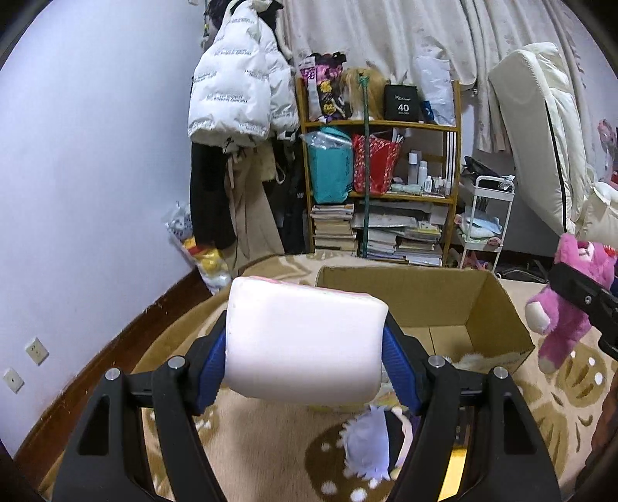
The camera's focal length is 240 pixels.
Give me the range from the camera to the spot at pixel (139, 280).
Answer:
It's about 88.5 cm away.
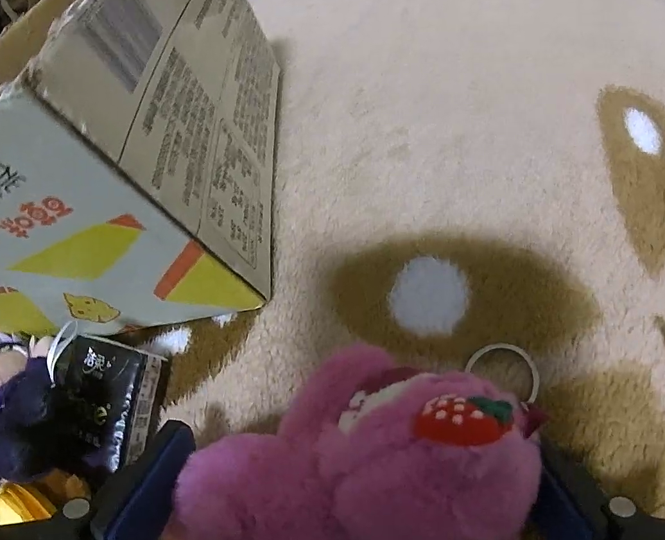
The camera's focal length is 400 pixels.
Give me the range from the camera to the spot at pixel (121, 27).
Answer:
It's about 7.5 cm away.
